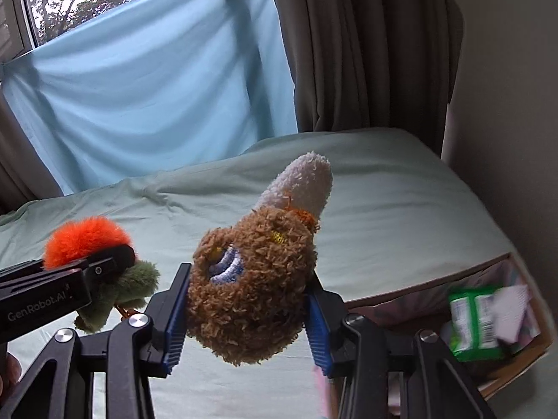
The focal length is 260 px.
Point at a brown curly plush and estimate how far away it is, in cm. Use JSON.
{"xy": [252, 288], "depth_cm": 9.2}
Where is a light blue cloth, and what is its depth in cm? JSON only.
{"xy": [159, 94], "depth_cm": 78.0}
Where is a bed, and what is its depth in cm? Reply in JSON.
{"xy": [413, 221], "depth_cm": 39.3}
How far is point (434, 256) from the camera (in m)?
0.33
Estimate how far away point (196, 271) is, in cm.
10.5
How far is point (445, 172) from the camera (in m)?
0.46
